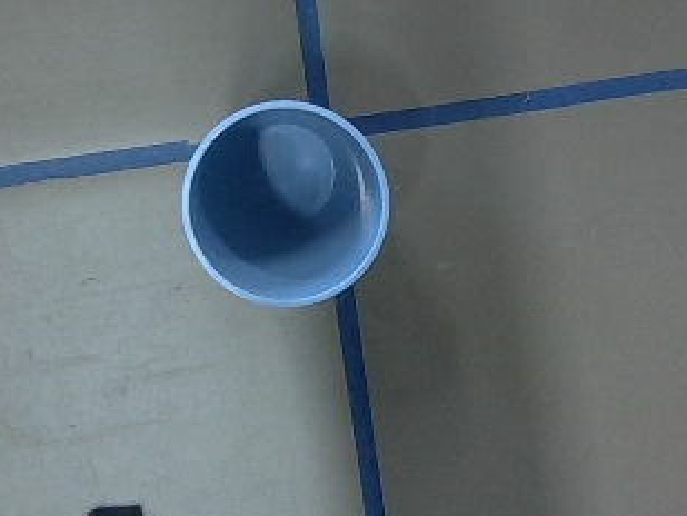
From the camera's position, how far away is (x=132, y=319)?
1.645 ft

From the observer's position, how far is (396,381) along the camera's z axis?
51.7 cm

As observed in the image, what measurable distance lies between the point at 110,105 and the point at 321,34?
0.104 metres

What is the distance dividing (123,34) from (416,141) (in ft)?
0.483

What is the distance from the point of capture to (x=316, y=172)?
0.495 m

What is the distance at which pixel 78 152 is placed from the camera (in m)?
0.484

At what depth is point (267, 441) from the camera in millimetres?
518

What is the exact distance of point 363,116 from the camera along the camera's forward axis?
0.491 meters

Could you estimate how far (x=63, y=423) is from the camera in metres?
0.508

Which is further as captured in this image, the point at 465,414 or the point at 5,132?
the point at 465,414

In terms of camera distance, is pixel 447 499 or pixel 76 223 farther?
pixel 447 499

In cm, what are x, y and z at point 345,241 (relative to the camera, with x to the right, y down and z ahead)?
(0.1, -0.8, 47.3)

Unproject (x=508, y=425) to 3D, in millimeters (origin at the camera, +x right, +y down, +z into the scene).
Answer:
(83, 84, 526)

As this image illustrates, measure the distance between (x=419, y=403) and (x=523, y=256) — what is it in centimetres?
9.0

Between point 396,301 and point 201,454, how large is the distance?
0.121 meters

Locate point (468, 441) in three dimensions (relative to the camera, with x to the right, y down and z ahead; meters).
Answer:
(0.063, 0.091, 0.526)

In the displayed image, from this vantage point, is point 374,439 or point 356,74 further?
point 374,439

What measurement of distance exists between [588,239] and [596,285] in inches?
0.95

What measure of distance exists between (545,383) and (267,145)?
0.601ft

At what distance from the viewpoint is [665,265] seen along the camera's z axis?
516 millimetres

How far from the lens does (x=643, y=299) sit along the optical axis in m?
0.518
